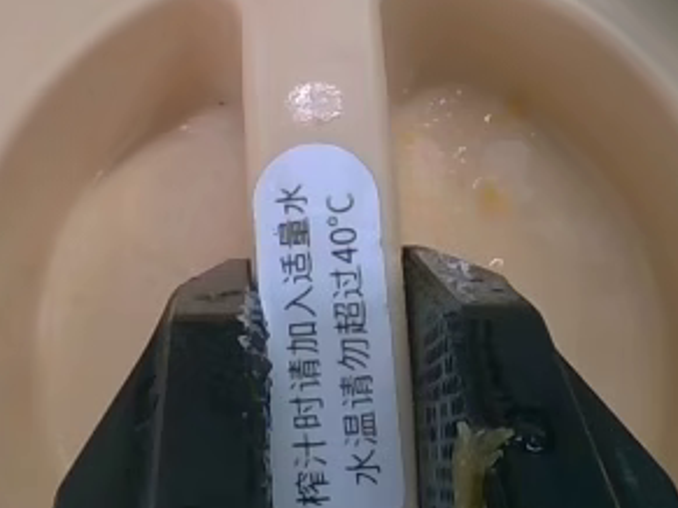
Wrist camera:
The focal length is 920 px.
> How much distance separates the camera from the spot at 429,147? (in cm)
12.2 cm.
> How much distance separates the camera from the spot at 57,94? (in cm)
11.3 cm.
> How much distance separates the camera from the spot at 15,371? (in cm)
11.3 cm.
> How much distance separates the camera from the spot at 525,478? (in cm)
6.7 cm.
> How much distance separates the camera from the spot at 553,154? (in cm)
11.9 cm.
